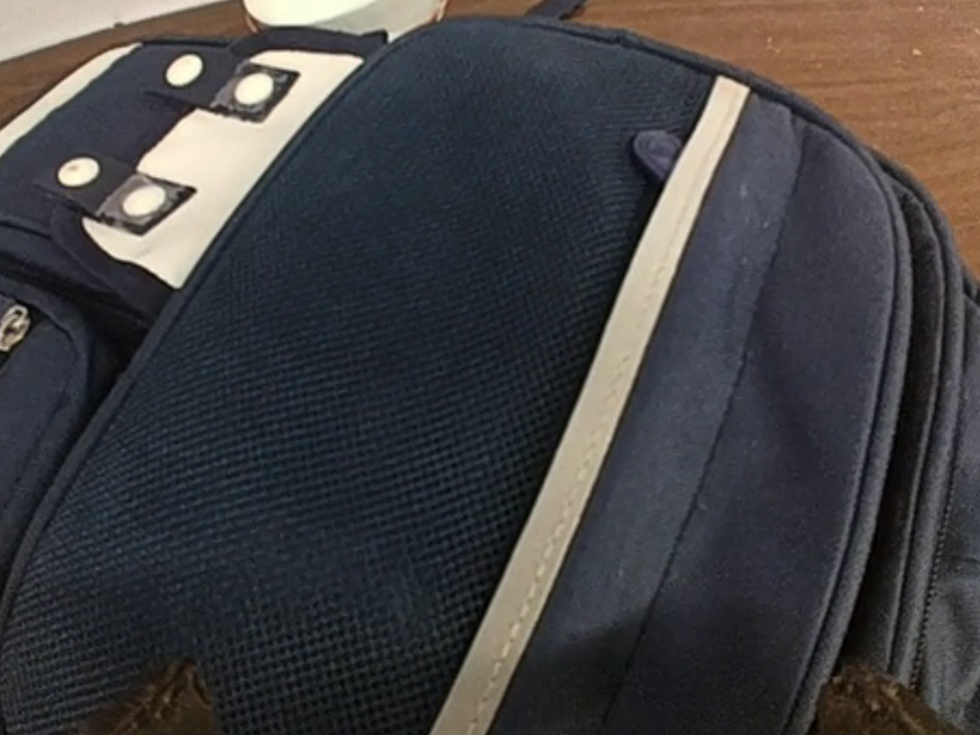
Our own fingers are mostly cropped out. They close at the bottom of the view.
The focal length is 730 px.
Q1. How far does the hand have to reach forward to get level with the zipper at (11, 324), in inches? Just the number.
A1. 3.9

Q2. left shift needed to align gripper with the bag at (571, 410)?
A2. No

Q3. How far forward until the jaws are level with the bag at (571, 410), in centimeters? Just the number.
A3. 5.9

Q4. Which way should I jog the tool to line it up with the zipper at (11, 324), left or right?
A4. left

